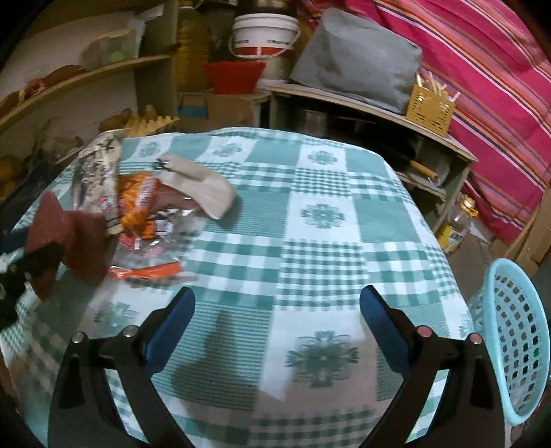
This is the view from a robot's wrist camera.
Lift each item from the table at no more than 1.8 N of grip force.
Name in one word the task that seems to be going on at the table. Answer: Tidying
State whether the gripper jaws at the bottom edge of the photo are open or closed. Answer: Open, with a gap between
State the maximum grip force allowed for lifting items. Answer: 1.8 N
Please estimate how far the spot at (200, 186) lies from the point at (217, 223). Answer: roughly 4.2 cm
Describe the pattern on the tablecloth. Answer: It has a teal and white checked pattern with flower-like motifs.
